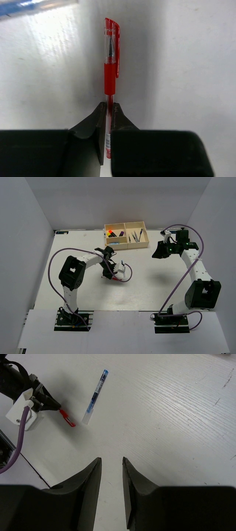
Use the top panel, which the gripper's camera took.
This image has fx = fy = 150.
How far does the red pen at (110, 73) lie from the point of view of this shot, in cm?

12.8cm.

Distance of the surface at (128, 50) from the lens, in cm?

13.3cm.

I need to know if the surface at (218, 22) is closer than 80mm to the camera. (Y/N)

N.

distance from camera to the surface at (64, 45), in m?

0.122m.

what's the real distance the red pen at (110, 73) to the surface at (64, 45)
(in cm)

4.6cm.

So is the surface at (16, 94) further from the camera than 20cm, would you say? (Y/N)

N.

